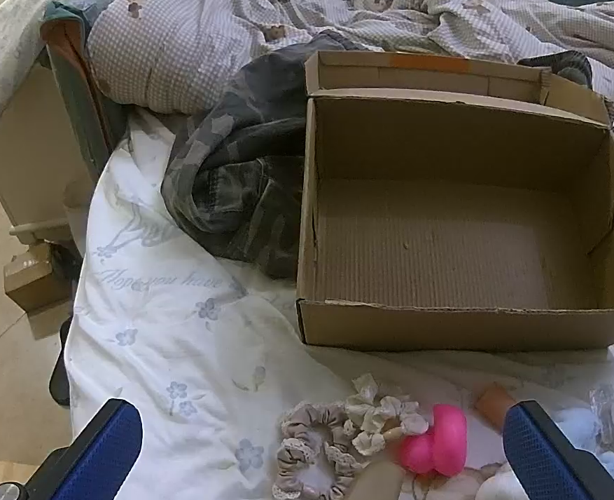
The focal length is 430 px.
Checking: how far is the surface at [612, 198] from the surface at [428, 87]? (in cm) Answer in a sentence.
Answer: Going straight from the surface at [612, 198] to the surface at [428, 87] covers 25.8 centimeters.
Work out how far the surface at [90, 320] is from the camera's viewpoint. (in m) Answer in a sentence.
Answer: Looking through the camera, the surface at [90, 320] is about 0.352 meters away.
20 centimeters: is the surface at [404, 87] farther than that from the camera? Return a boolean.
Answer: True
